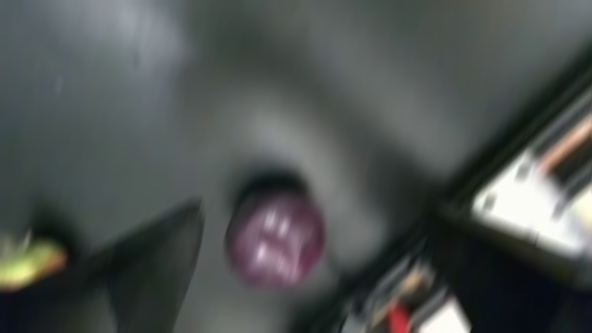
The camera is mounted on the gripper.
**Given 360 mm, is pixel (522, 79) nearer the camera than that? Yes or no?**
yes

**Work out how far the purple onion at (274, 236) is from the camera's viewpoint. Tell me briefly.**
About 196 mm.

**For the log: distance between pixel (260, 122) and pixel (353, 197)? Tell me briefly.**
I'd say 89 mm.

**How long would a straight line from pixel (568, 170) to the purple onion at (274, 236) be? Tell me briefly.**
approx 229 mm

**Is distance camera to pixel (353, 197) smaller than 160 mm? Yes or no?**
no

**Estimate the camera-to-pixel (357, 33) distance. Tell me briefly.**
199 mm, roughly.

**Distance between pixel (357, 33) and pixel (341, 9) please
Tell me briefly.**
The distance is about 17 mm.

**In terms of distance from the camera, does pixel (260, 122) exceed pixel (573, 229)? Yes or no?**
no

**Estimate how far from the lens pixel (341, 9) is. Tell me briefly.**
The depth is 193 mm.

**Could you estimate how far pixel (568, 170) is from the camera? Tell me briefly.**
Its depth is about 247 mm.

